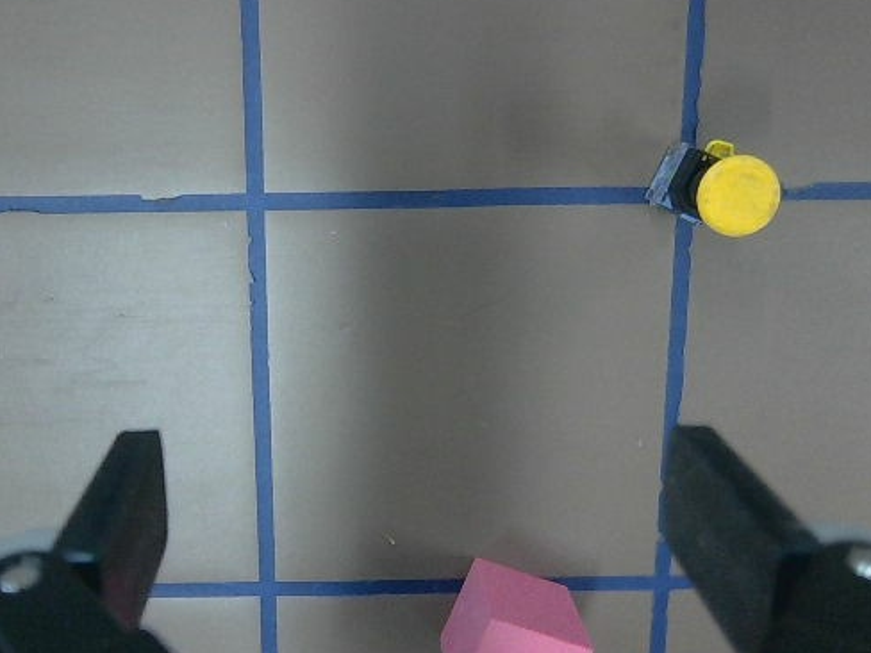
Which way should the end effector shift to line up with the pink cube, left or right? Right
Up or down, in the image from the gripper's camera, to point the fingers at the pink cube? Down
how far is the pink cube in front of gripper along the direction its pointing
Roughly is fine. Roughly 246 millimetres
